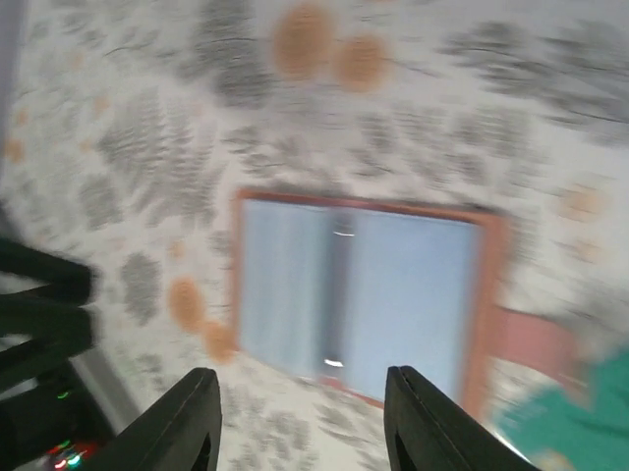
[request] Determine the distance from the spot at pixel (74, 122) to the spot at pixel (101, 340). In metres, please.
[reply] 0.199 metres.
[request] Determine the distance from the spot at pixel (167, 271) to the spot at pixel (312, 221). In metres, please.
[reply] 0.137 metres.
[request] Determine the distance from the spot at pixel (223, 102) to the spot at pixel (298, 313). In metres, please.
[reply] 0.139 metres.
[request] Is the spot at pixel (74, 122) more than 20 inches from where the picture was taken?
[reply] No.
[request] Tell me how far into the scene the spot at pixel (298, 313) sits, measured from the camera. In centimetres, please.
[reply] 24.4 centimetres.
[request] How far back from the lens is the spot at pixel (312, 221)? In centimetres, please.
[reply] 23.4 centimetres.
